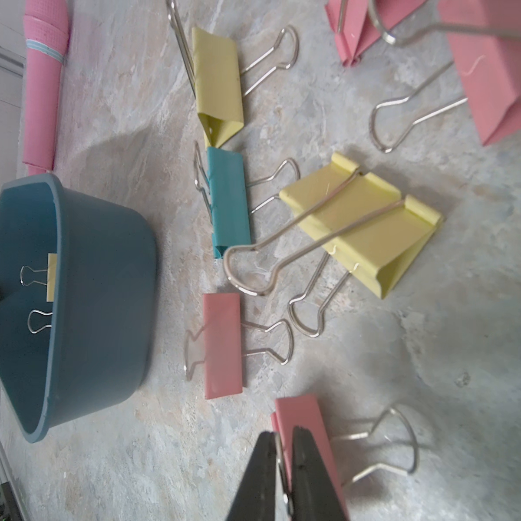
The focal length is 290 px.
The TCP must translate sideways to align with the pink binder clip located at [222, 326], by 34mm left.
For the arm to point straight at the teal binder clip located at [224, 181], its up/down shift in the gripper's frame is 60mm up.
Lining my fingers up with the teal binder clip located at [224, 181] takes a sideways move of 32mm left.
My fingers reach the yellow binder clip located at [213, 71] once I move 39mm left, 110mm up and 125mm forward.
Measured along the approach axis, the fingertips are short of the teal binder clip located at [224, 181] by 97mm.
